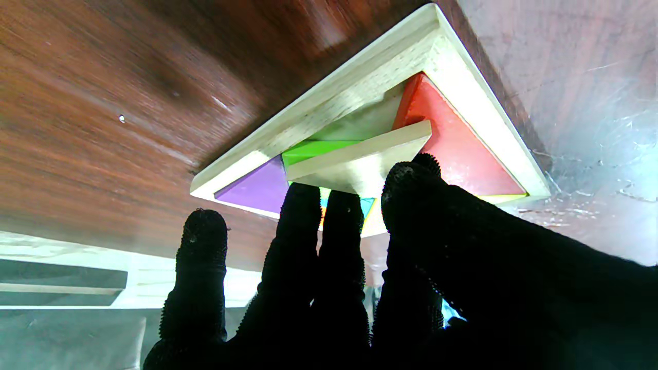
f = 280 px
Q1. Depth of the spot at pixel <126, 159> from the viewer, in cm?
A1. 15.9

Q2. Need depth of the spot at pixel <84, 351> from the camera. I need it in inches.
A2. 14.0

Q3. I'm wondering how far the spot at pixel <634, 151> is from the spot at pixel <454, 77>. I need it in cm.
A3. 14.1

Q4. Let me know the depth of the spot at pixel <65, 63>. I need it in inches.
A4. 3.8

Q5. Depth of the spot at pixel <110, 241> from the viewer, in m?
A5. 0.351

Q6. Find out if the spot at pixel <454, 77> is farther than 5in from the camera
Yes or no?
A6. no

